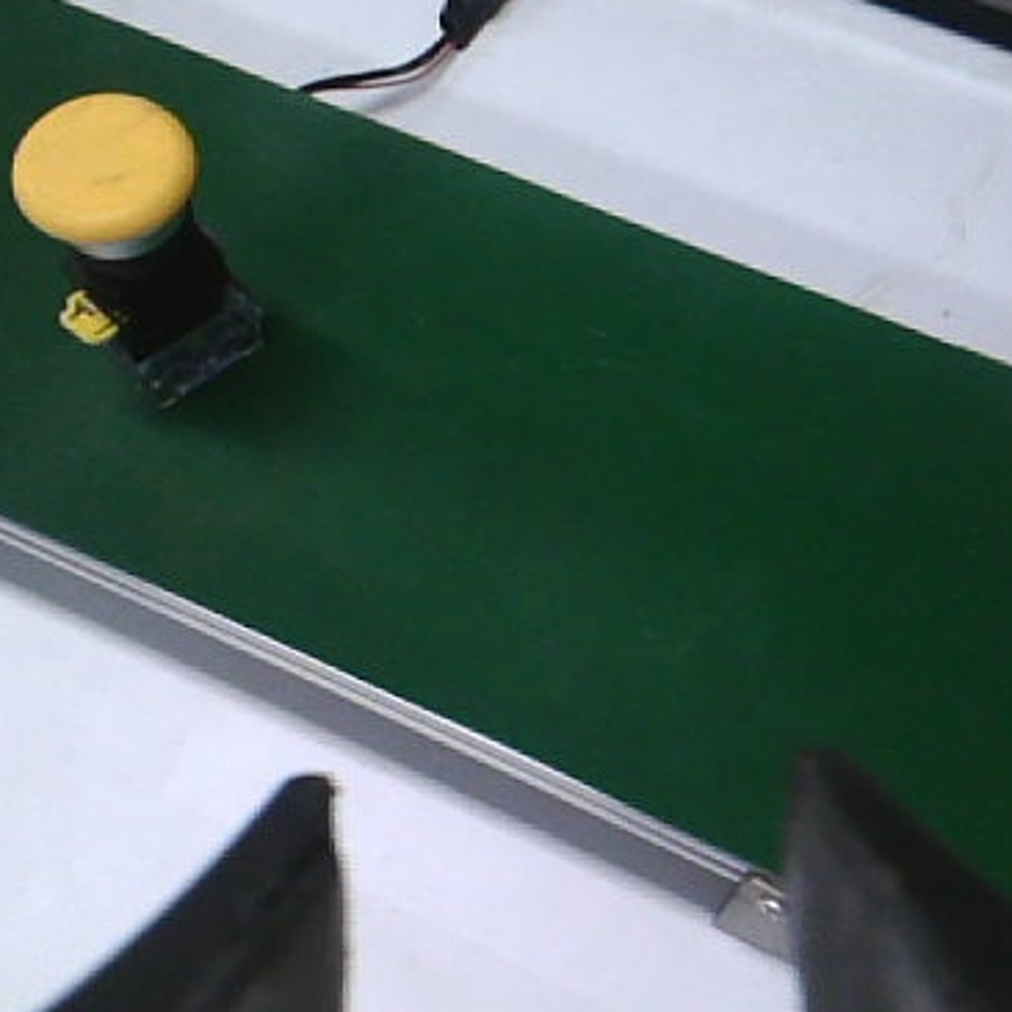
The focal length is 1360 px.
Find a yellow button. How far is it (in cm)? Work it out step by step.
Pixel: (109, 161)
Edges: (12, 170), (194, 170)
Span in pixels = 194 - 12 = 182 px
True span: about 3.7 cm
Distance = focal length * true span / span in pixels = 1360 * 3.7 / 182 = 27.6 cm
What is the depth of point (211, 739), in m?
0.384
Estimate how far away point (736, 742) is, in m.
0.313
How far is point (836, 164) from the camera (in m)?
0.466
